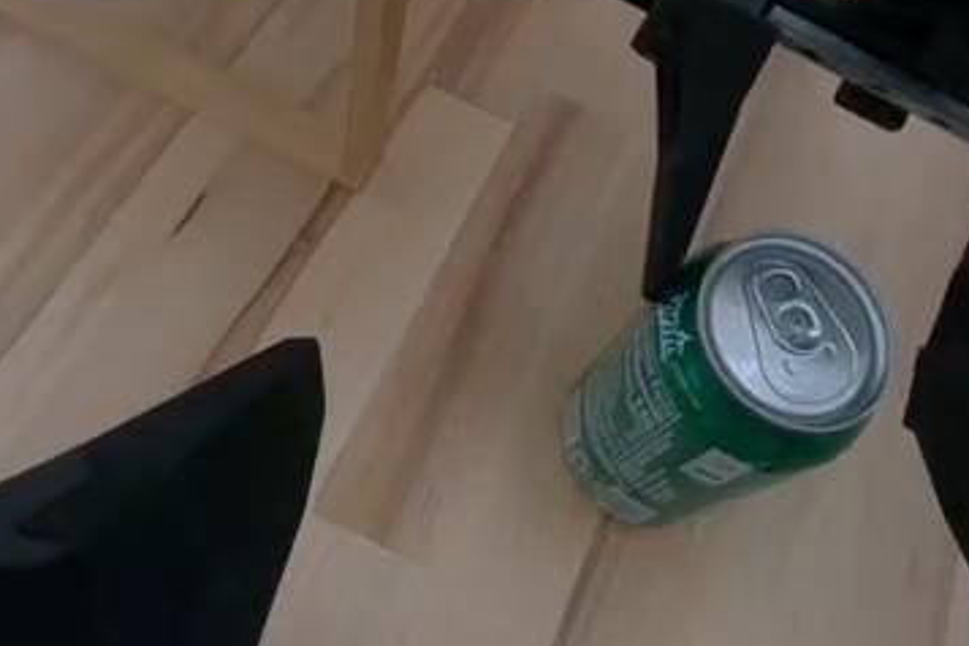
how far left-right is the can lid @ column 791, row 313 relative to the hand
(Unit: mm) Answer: Should be 49 mm right.
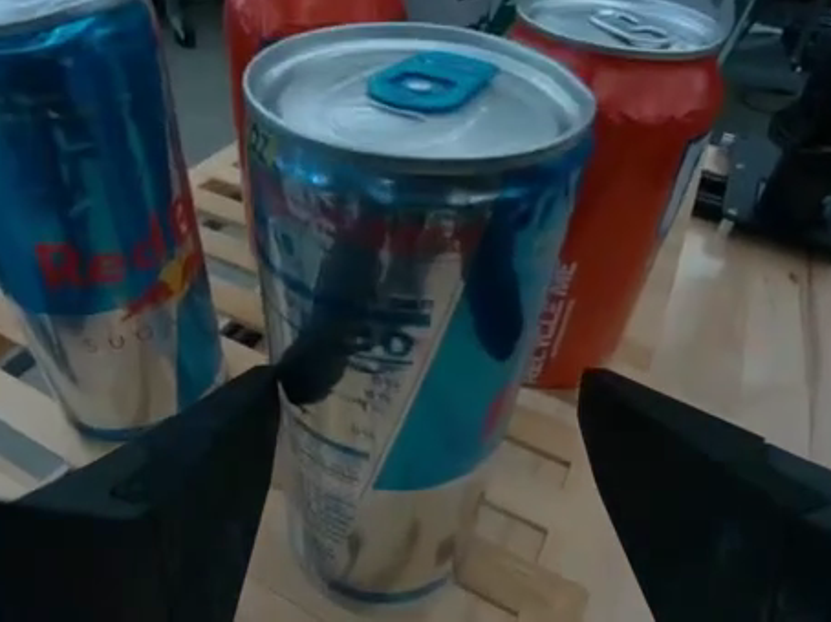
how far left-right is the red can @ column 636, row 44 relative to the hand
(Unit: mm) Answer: Should be 49 mm right.
